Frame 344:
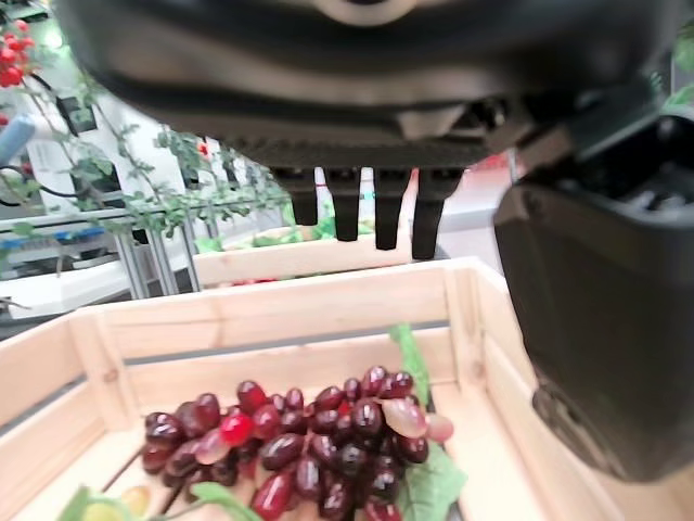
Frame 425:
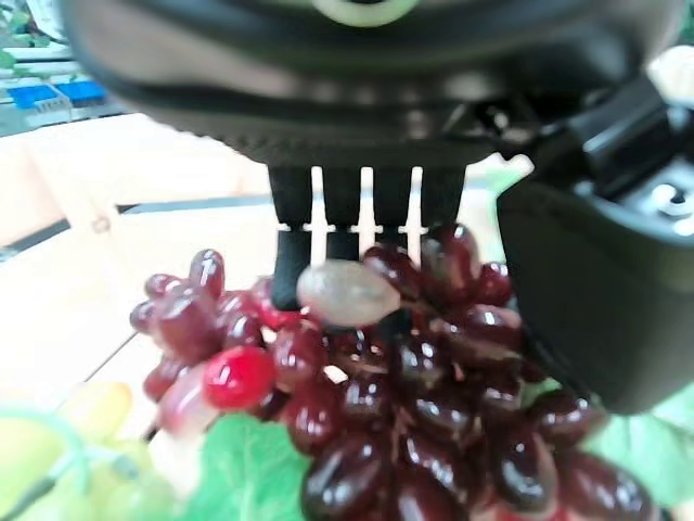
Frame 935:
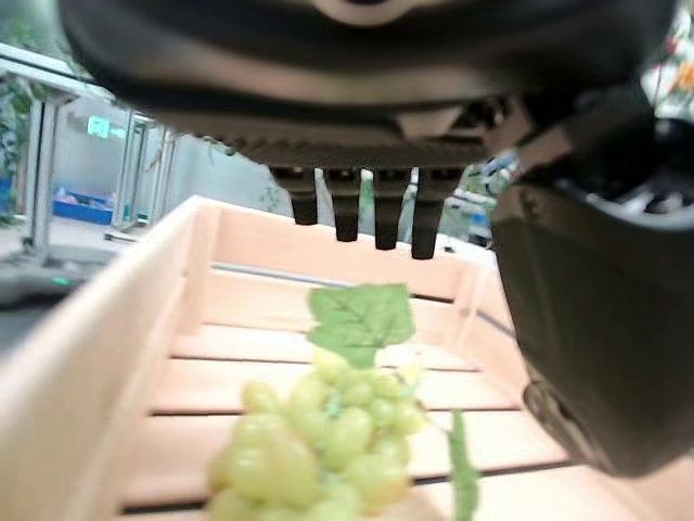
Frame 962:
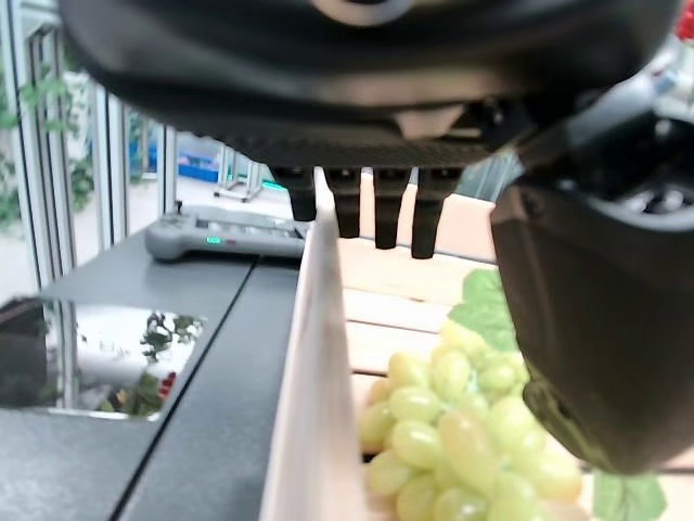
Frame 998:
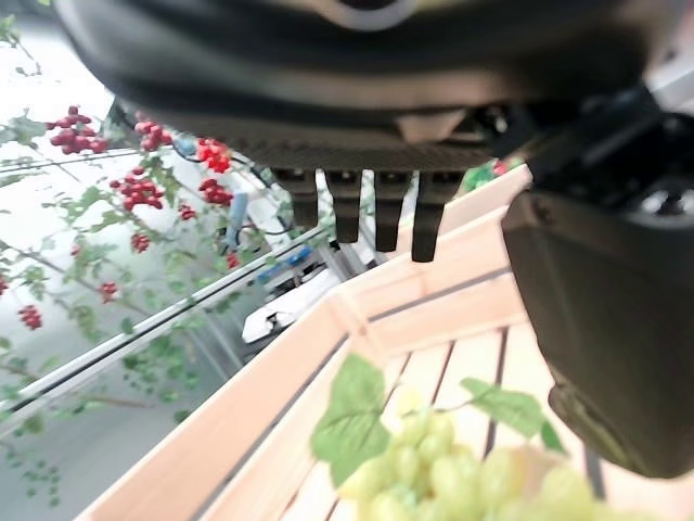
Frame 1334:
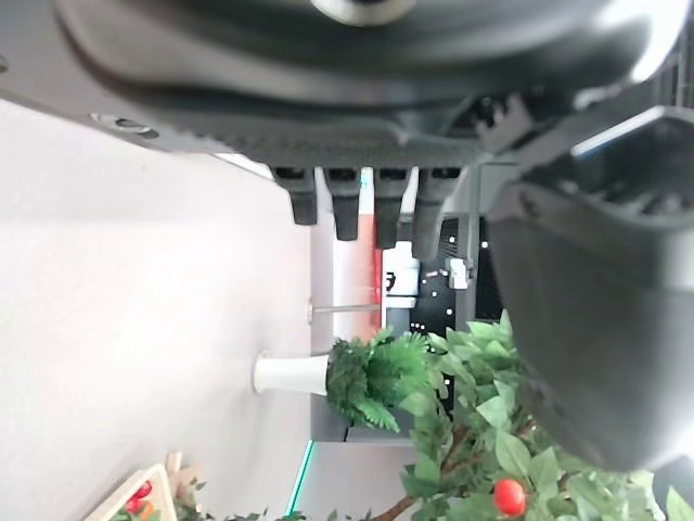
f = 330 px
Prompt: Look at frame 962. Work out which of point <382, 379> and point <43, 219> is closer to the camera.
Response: Point <382, 379>

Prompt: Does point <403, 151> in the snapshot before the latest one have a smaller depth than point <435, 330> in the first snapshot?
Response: Yes

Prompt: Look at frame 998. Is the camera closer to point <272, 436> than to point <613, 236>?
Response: No

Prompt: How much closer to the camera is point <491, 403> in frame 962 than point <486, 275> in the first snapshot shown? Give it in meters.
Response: 0.120 meters

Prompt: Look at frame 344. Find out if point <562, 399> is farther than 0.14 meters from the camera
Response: No

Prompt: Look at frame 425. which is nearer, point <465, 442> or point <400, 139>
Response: Point <400, 139>

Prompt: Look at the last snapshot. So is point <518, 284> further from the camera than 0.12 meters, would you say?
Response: No

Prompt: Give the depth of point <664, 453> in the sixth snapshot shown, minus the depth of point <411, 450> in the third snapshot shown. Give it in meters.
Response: -0.144 meters

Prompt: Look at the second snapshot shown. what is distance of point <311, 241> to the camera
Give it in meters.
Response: 0.113 meters

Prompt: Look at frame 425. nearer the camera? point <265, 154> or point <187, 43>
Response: Point <187, 43>

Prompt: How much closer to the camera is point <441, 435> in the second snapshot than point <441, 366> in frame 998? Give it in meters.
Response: 0.240 meters

